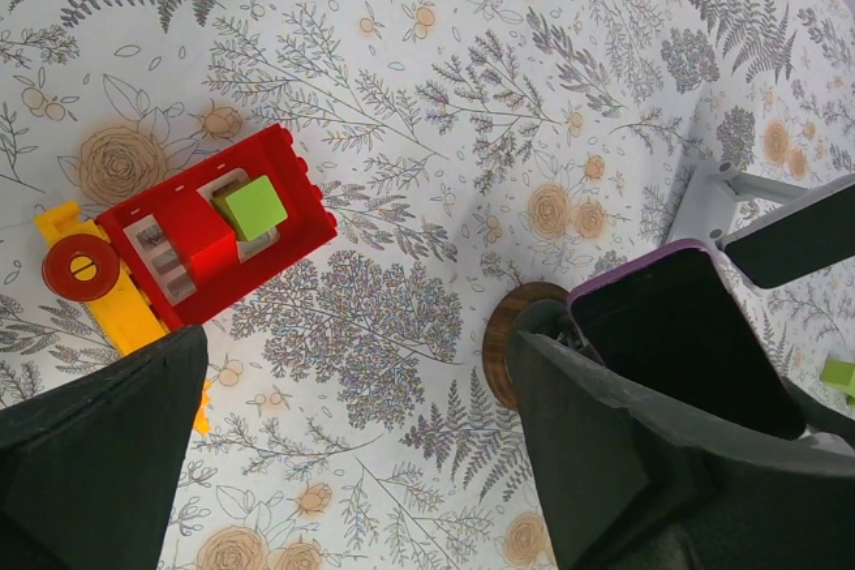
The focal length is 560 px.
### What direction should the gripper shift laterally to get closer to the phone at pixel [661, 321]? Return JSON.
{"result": "right"}

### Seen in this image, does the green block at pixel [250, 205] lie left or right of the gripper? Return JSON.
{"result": "left"}

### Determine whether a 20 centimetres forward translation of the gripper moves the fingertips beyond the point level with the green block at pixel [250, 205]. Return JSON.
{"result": true}

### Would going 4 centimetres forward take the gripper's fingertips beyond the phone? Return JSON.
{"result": false}

